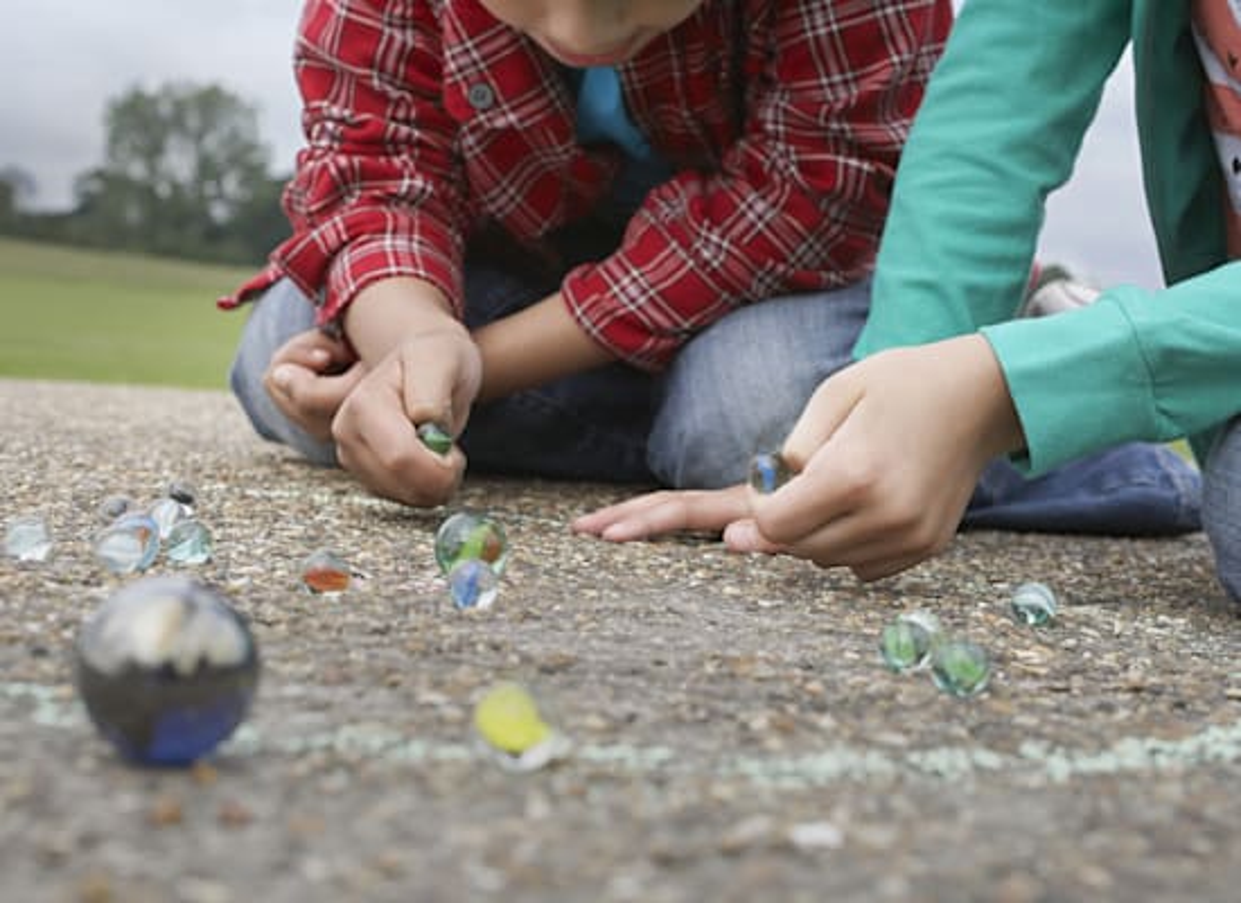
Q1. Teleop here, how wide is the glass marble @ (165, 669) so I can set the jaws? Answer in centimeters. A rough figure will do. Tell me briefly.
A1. The real width of the glass marble @ (165, 669) is roughly 4 centimeters.

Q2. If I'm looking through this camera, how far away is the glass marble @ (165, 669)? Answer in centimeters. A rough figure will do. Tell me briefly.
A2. The estimated depth of the glass marble @ (165, 669) from the camera is 40 centimeters.

